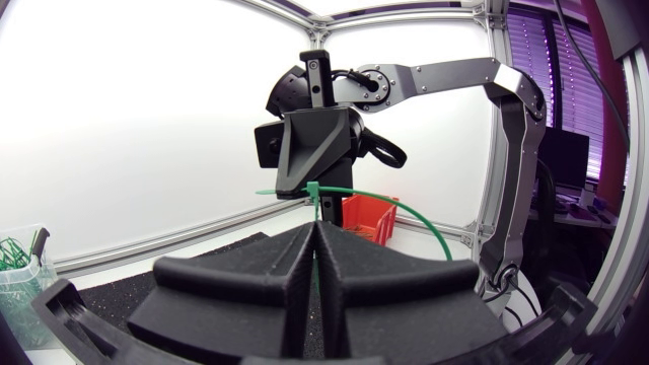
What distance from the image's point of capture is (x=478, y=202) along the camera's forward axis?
619 millimetres

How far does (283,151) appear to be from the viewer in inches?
5.61

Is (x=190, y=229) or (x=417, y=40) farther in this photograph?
(x=417, y=40)

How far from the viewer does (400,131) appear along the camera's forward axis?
76.7cm

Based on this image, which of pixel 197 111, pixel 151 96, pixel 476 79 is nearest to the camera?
pixel 476 79

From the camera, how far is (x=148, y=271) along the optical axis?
0.390m

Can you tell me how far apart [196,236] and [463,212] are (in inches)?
33.69

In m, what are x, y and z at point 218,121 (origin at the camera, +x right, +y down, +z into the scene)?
(-0.294, -0.135, 0.650)

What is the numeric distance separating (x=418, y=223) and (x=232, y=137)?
0.687 metres

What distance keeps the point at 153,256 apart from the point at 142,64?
1.643 feet

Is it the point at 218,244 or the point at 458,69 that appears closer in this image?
the point at 458,69

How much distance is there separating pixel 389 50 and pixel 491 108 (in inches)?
16.42

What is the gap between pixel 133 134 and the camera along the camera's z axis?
44.4 centimetres

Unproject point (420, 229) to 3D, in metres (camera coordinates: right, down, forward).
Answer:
(0.366, 0.224, 0.720)

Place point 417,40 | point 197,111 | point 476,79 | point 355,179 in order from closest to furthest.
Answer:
1. point 476,79
2. point 197,111
3. point 417,40
4. point 355,179

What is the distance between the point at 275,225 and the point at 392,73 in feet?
2.113

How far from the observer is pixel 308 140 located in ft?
0.557

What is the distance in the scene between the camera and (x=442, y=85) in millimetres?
247

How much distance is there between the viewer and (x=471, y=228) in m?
0.614

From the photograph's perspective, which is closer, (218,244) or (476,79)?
(476,79)

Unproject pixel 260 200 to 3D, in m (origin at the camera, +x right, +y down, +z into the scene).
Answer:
(-0.204, 0.130, 0.829)

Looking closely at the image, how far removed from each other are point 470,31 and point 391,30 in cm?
29.7

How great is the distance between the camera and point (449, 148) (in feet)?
2.188
